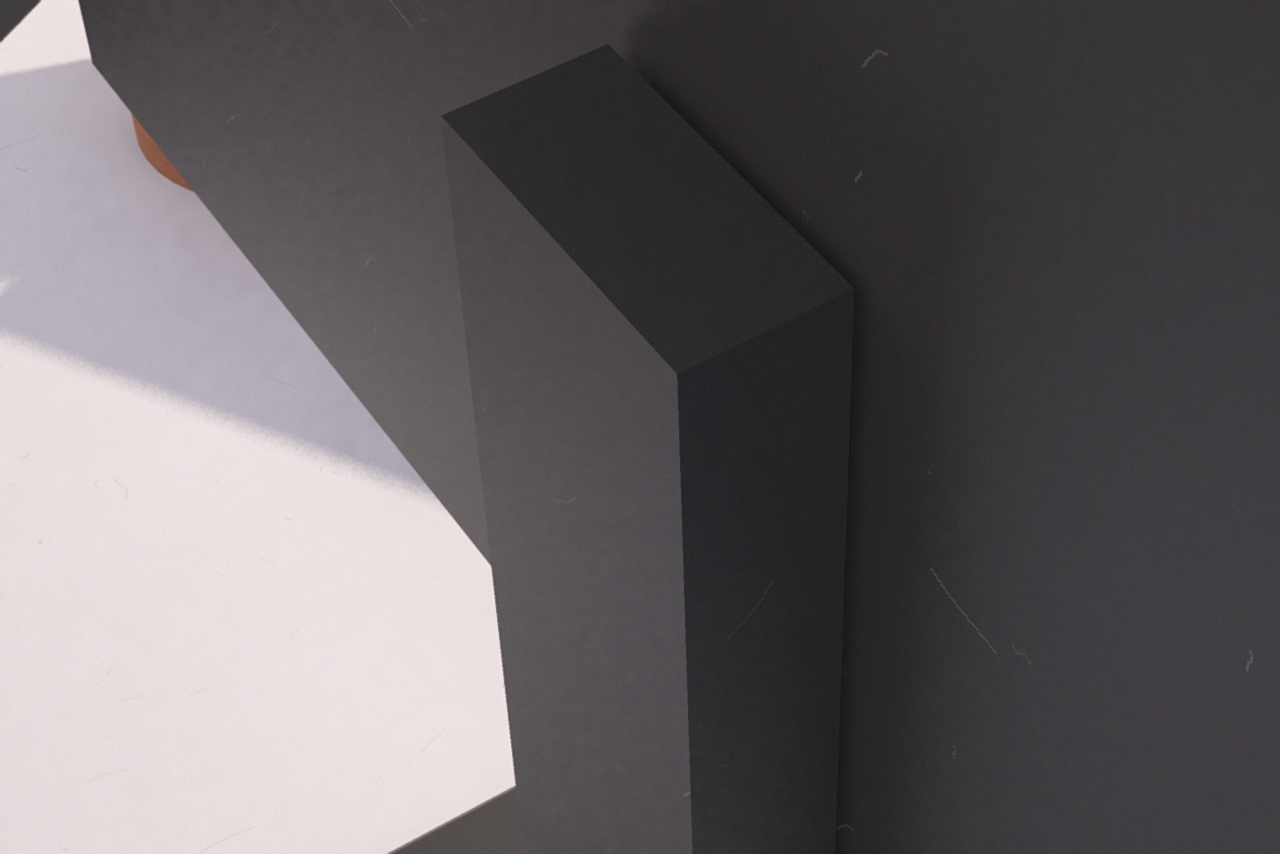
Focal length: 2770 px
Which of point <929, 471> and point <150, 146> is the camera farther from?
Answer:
The farther one is point <150, 146>.
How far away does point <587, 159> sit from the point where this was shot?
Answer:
About 34.5 centimetres.
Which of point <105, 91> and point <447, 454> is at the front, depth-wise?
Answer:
That's point <447, 454>.
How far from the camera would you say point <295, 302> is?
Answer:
55.2 centimetres.
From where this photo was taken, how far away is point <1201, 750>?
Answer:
Its depth is about 30.5 centimetres.
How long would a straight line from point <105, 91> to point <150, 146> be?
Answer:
Just about 3.9 centimetres.
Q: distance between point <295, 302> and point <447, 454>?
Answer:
6.4 centimetres or so.
